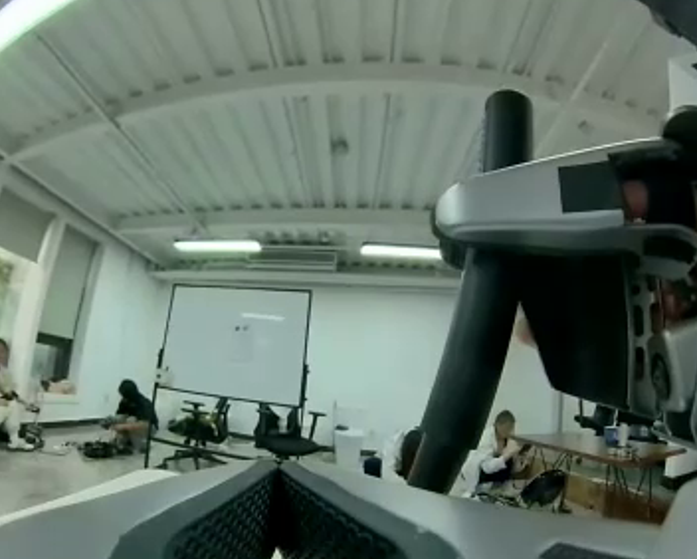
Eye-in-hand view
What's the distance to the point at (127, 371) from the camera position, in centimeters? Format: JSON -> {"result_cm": 345.2}
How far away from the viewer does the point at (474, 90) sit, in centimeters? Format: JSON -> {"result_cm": 164.0}
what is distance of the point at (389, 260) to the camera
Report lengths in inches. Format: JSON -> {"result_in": 172.0}
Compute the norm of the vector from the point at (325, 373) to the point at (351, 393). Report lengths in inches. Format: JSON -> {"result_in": 17.3}
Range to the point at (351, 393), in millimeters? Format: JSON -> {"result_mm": 3883}
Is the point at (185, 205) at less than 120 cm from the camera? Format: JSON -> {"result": false}
